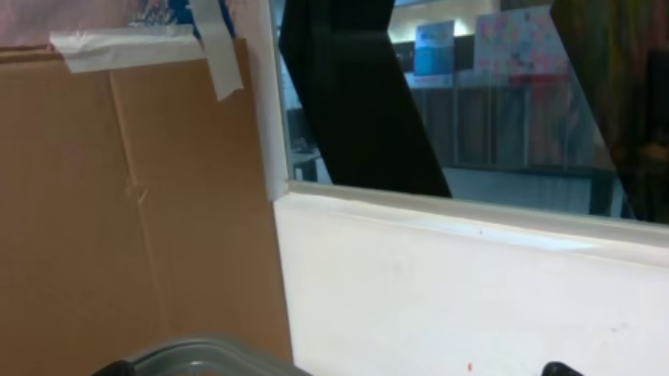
The range from the camera to the surface at (499, 285) is 0.555 m.
The surface at (550, 88) sits 0.511 m from the camera.
The surface at (480, 191) sits 0.591 m from the camera.
Measured in 3D, the distance from the surface at (544, 29) to the surface at (480, 191) is 0.192 m.
Looking through the camera, the surface at (544, 29) is about 0.502 m away.
The surface at (473, 355) lies at roughly 0.602 m from the camera.
From the camera's viewpoint, the farther of the surface at (331, 352) and the surface at (431, 229) is the surface at (331, 352).
